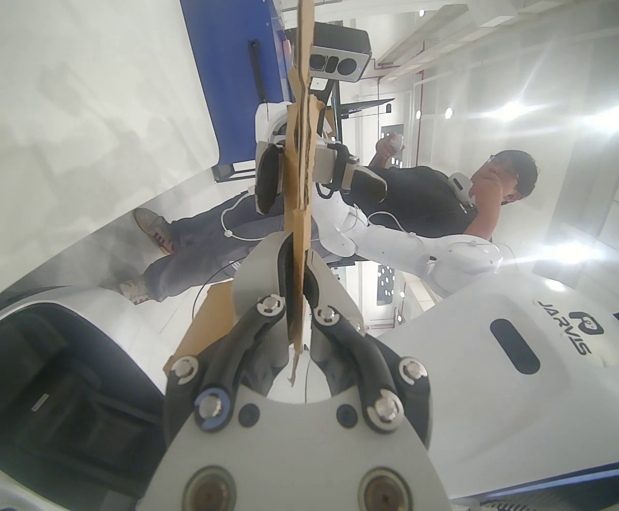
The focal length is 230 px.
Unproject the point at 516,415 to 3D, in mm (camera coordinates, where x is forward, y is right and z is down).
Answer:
(210, 214, 159)

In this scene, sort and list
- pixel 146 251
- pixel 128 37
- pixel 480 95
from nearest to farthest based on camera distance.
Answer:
pixel 128 37 < pixel 146 251 < pixel 480 95

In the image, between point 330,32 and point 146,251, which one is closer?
point 330,32

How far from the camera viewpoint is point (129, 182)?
303mm

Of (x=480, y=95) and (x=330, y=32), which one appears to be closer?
(x=330, y=32)

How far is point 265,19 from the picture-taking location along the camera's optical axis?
0.52 meters

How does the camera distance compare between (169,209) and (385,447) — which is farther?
(169,209)

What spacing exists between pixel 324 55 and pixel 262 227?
2.412 ft

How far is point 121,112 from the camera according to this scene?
0.969ft

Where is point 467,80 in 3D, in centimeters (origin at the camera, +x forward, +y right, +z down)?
(370.4, 285.3, -300.4)

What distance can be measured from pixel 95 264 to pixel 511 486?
1.19 m

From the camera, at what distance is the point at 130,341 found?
1.920 ft

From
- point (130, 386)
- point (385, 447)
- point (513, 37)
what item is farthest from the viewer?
point (513, 37)

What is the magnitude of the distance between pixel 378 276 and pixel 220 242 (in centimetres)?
511.7

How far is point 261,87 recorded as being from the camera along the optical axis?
57.9 cm

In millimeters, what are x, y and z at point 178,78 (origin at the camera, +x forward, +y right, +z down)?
(441, -244, -353)

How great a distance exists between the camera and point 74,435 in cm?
45.2

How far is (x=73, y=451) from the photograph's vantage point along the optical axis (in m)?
0.43

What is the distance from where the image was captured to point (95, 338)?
0.52m

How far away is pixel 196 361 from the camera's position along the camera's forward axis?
0.243 ft

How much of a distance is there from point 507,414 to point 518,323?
0.10m

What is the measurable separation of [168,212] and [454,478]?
1510 millimetres

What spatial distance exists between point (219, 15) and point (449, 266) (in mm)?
780
